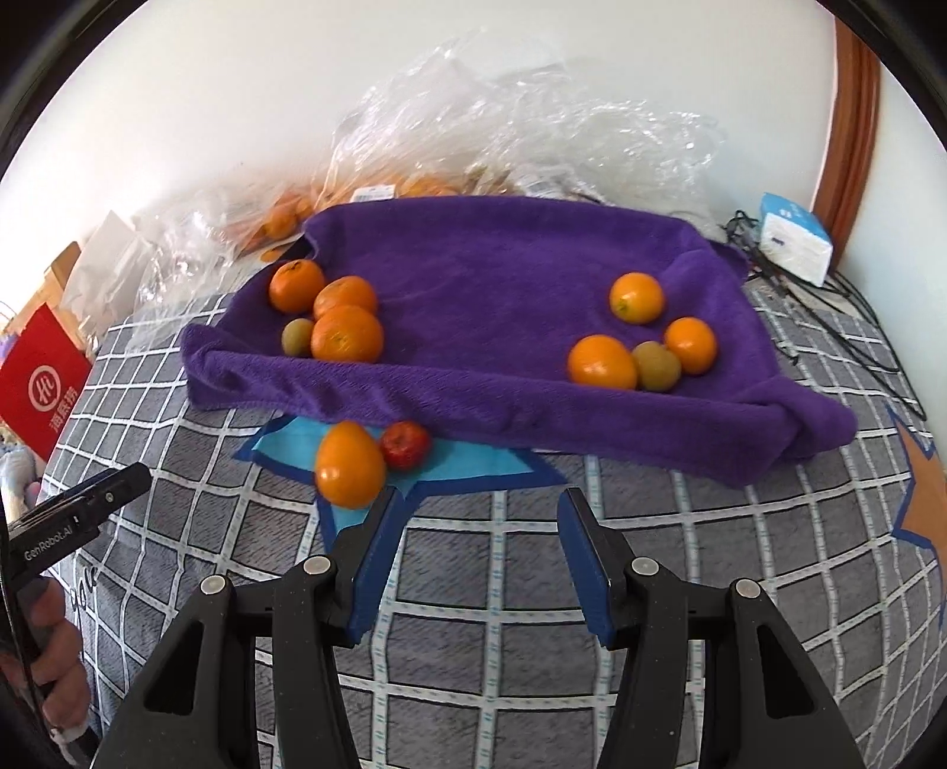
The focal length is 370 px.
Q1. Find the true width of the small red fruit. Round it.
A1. 1in

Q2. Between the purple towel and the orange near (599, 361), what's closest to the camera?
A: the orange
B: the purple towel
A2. A

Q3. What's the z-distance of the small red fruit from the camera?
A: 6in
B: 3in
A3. A

